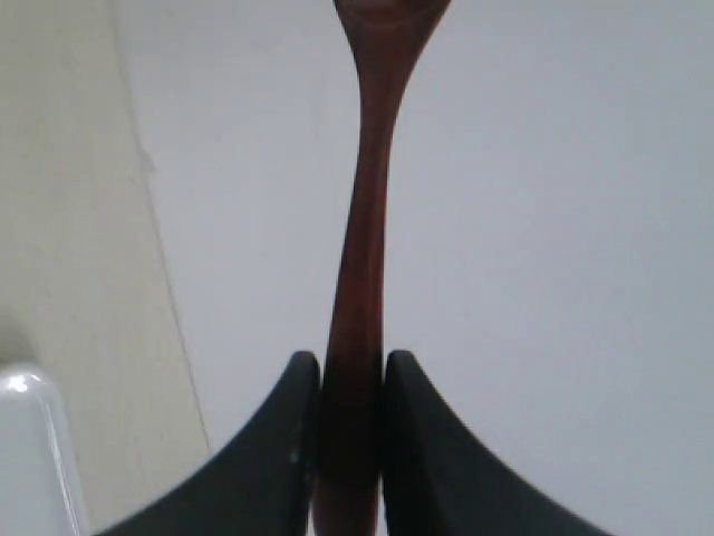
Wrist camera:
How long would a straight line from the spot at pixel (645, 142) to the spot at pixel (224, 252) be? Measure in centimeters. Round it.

Around 30 centimeters, point to point.

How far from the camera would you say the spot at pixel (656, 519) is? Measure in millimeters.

Somewhere near 388 millimeters.

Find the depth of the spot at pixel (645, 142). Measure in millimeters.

Somewhere near 324 millimeters.

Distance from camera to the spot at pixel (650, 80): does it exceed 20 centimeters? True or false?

true

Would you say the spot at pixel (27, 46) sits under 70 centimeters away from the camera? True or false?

true

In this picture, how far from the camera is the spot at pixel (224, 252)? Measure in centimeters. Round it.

That's 44 centimeters.

